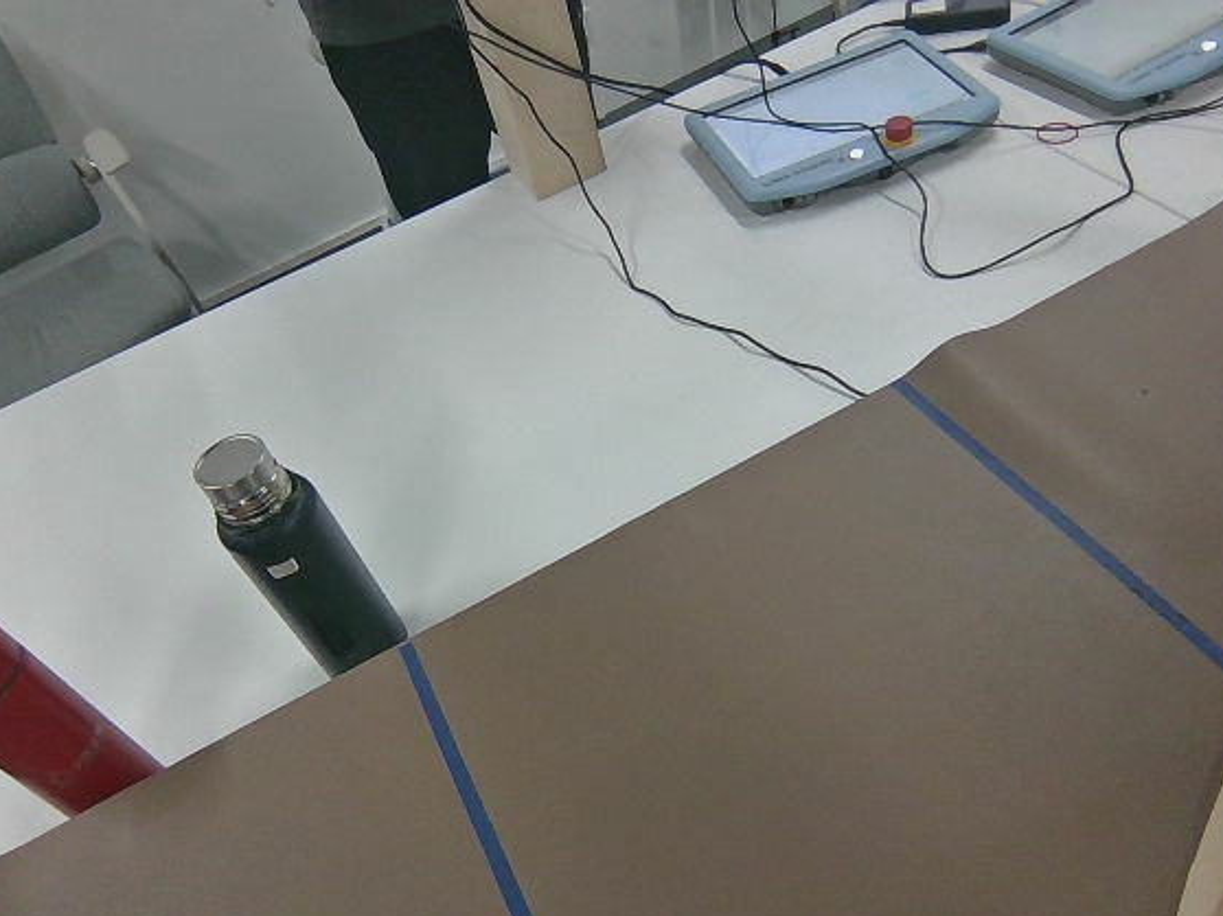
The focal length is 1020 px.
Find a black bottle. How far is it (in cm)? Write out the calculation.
Position in the image: (277, 524)
Edges: (251, 580), (335, 524)
Span in pixels = sqrt((335 - 251)^2 + (580 - 524)^2) = 101 px
Physical span: about 6.5 cm
Distance = focal length * physical span / span in pixels = 1020 * 6.5 / 101 = 65.6 cm
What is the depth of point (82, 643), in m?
0.893
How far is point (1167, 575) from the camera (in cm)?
60.2
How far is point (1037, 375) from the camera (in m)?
0.724
